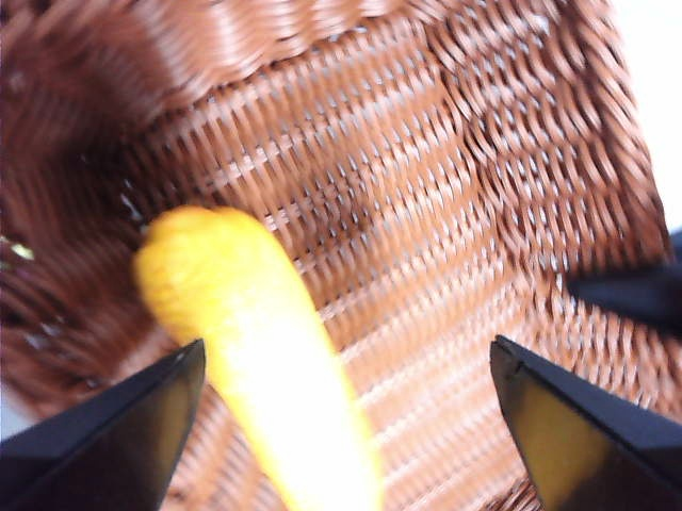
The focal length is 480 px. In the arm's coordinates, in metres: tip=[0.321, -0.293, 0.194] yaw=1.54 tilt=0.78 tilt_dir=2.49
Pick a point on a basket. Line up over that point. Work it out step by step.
Basket: pixel (441, 157)
Spot straight below the gripper: (269, 361)
Gap right in the picture ≈ 0.062 m
Gap up in the picture ≈ 0.086 m
Picture right, in the arm's axes = (cos(yaw), sin(yaw)) = (cos(1.54), sin(1.54)) = (0.031, 1.000)
Picture up, in the arm's axes = (-sin(yaw), cos(yaw)) = (-1.000, 0.031)
Move = gap right × picture right + gap up × picture up = 0.062 × (0.031, 1.000) + 0.086 × (-1.000, 0.031) = (-0.084, 0.065) m
Goal = tip + move = (0.321, -0.293) + (-0.084, 0.065) = (0.237, -0.228) m
Distance to move = √((-0.084)² + 0.065²) = 0.106 m
Lined up before moving (within 0.02 m)? 0.106 ≥ 0.02, so no
